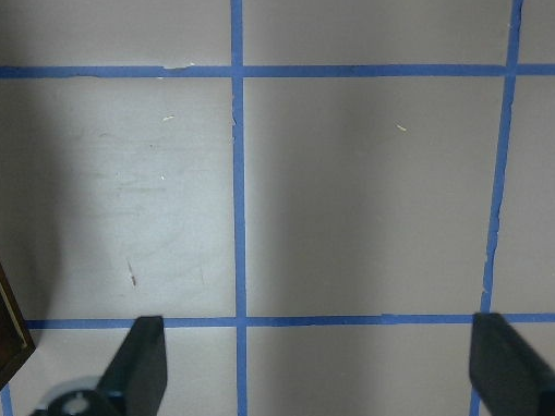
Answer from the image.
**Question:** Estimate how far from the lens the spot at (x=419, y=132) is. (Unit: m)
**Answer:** 0.451m from the camera.

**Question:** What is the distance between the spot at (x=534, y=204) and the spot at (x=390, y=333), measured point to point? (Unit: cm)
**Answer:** About 18.2cm.

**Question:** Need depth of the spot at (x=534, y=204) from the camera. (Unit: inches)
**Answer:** It's roughly 18.5in from the lens.

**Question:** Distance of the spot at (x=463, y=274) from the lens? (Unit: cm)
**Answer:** It's about 48.6cm away.

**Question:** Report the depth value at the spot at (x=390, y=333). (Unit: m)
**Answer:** 0.500m.

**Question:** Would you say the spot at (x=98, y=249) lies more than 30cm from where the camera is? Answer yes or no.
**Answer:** Yes.

